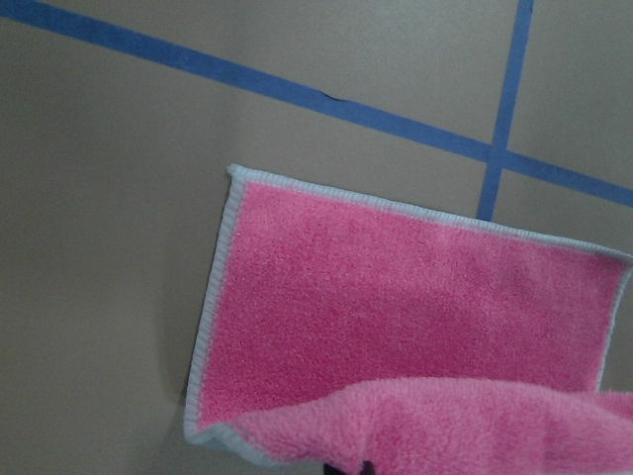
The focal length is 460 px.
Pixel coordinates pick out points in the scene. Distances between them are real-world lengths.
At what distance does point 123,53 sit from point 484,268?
20.3 cm

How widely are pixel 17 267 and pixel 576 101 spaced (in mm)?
297

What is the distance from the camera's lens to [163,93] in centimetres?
20.1

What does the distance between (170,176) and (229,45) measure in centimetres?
6.5

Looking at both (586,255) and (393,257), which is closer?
(393,257)

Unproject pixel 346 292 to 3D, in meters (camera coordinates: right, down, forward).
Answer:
(0.015, 0.026, 0.227)

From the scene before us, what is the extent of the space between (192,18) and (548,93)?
7.62 inches

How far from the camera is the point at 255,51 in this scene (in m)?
0.21

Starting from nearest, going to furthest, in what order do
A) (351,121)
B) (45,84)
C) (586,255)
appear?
(45,84) < (351,121) < (586,255)

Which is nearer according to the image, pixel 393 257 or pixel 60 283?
pixel 60 283

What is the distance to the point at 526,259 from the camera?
255 millimetres

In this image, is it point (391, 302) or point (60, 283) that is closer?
point (60, 283)

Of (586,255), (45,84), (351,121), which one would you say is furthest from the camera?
(586,255)

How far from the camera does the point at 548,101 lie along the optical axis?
0.26m

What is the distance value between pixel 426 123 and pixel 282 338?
0.431 ft

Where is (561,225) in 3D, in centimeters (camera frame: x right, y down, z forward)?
(14.2, -0.8, 26.7)

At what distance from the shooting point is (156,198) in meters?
0.20

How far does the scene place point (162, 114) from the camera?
20.1 centimetres

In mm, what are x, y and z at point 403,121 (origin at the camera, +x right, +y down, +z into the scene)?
(44, -60, 233)

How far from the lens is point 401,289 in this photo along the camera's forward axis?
235mm

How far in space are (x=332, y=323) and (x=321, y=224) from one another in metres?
0.05

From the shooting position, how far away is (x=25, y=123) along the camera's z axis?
0.611 feet

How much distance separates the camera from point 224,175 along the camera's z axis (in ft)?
0.69
